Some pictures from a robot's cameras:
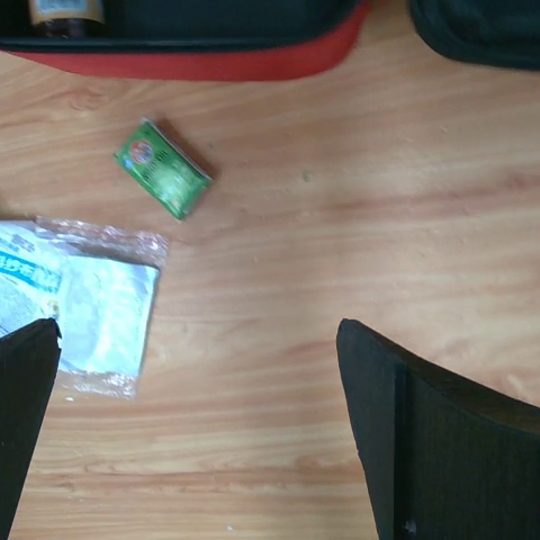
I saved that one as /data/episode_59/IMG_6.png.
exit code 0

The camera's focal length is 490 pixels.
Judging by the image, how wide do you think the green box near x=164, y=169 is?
34 mm

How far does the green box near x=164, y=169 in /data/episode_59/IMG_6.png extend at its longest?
61 mm

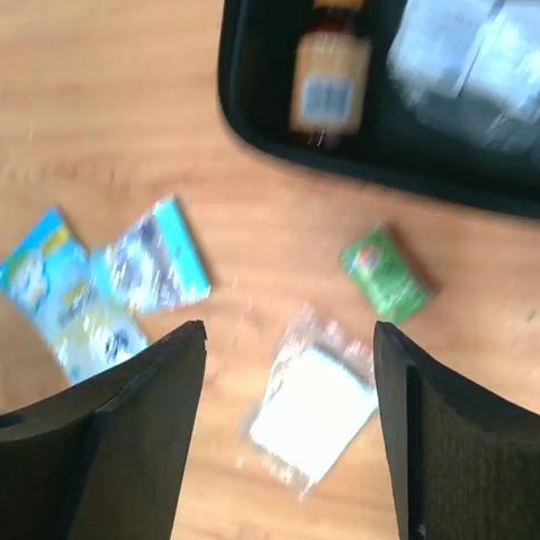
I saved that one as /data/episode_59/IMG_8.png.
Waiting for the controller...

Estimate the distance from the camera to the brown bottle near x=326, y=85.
276 mm

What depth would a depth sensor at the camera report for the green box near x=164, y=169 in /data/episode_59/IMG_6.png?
313 mm

